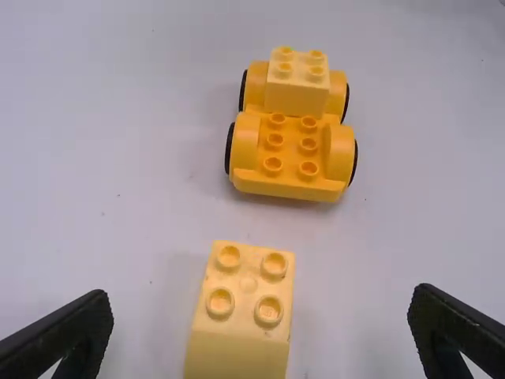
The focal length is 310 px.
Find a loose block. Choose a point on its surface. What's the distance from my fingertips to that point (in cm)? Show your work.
Where the fingertips would meet: at (260, 304), depth ~ 9.5 cm
Loose block: at (241, 340), depth ~ 9.3 cm
Ahead = object depth - fingertip depth = 9.3 - 9.5 = -0.2 cm
Right of the fingertips ~ -0.6 cm
Down from the fingertips ~ 1.1 cm
Distance = sqrt(ahead**2 + right**2 + down**2) = sqrt((-0.2)**2 + (-0.6)**2 + 1.1**2) = 1.3 cm
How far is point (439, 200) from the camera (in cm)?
16.3
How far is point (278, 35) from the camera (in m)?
0.263
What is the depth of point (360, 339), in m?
0.117
